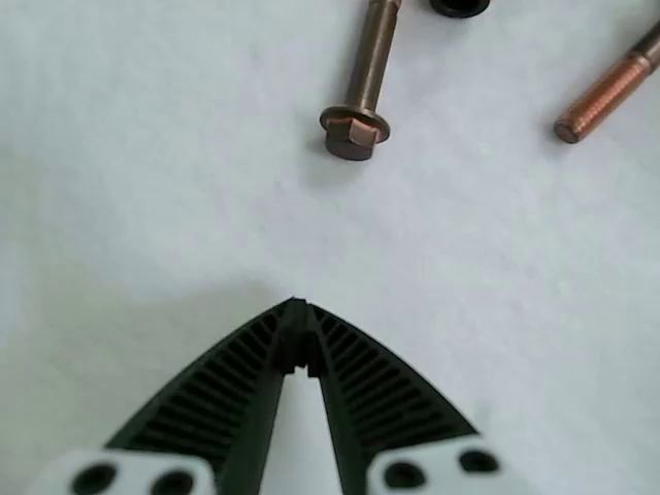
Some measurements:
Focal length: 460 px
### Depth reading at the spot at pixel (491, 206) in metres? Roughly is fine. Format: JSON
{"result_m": 0.14}

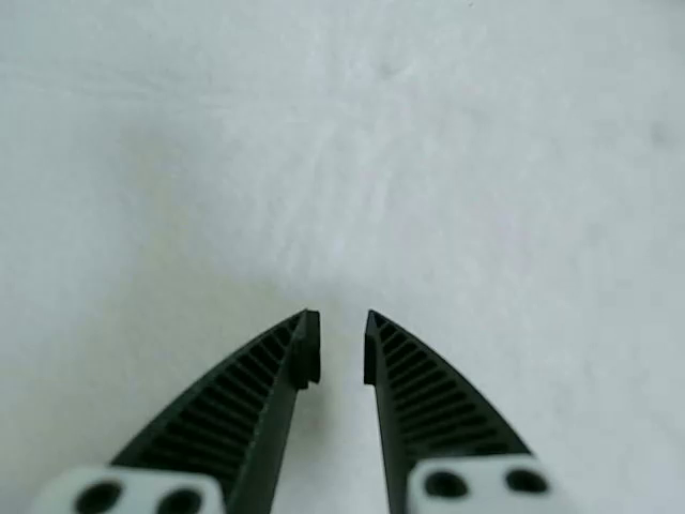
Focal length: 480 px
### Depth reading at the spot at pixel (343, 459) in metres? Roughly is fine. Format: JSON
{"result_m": 0.14}

